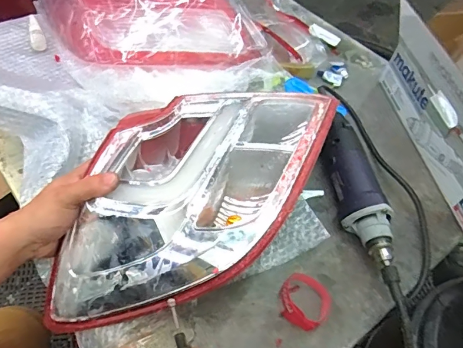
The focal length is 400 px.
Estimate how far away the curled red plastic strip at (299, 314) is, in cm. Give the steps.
Edge pixels: (305, 274), (305, 330)
Real span ~ 6.5 cm
Span in pixels = 330 - 274 = 56 px
Depth = focal length * real span / span in pixels = 400 * 6.5 / 56 = 46.4 cm
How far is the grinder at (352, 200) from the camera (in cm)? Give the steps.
Edge pixels: (328, 131), (389, 265)
Real span ~ 19.7 cm
Span in pixels = sqrt((389 - 328)**2 + (265 - 131)**2) = 147 px
Depth = focal length * real span / span in pixels = 400 * 19.7 / 147 = 53.6 cm
